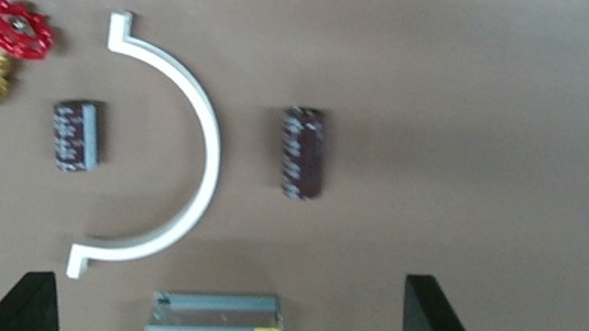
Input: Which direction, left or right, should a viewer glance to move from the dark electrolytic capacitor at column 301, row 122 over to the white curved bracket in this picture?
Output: left
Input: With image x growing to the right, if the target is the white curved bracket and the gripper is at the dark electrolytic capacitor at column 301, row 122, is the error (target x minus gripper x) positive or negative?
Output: negative
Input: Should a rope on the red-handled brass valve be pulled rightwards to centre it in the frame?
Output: yes
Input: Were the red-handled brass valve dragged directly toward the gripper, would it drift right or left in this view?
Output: right
